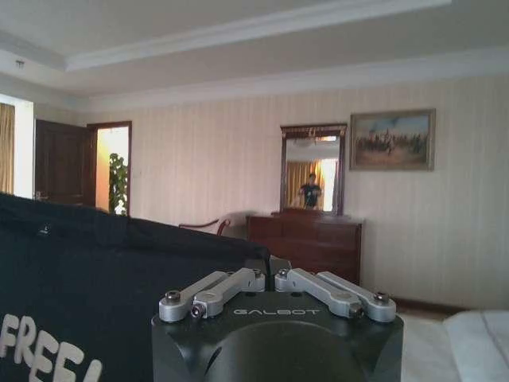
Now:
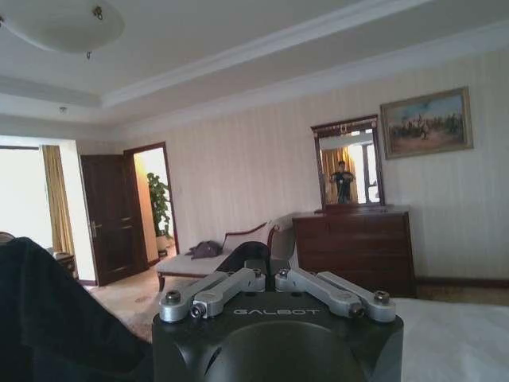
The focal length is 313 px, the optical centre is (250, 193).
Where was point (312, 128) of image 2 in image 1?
[282, 128]
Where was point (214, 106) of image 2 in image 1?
[187, 91]
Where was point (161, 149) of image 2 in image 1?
[126, 128]
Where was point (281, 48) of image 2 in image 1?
[257, 36]
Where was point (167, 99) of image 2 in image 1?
[138, 74]
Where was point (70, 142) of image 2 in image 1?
[27, 104]
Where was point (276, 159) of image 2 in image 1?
[241, 155]
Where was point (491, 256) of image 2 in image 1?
[436, 280]
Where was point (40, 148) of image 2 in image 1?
out of view
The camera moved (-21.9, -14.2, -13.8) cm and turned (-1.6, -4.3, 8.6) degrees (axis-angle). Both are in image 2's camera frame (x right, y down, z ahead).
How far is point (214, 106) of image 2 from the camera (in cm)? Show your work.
Match in image 1: (187, 91)
Lens distortion: small
Without the rotation = (187, 91) rotated by (1.6, 4.3, -8.6) degrees = (196, 92)
Parallax in x = 196 - 214 = -18 px
Pixels from centre = 196 - 250 = -54 px
Depth = (focal length × move right - pixels from centre × move ahead) / parallax = (313 × (-21.9) - (-54) × (-13.8)) / (-18) = (-6854.7 - 745.2) / (-18) = -7599.9 / (-18) = 422.2 cm
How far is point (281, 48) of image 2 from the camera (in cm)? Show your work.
Match in image 1: (257, 36)
Lens distortion: small
Without the rotation = (257, 36) rotated by (1.6, 4.3, -8.6) degrees = (256, 24)
Parallax in x = 256 - 281 = -25 px
Pixels from centre = 256 - 250 = 6 px
Depth = (focal length × move right - pixels from centre × move ahead) / parallax = (313 × (-21.9) - 6 × (-13.8)) / (-25) = (-6854.7 - (-82.8)) / (-25) = -6771.9 / (-25) = 270.9 cm
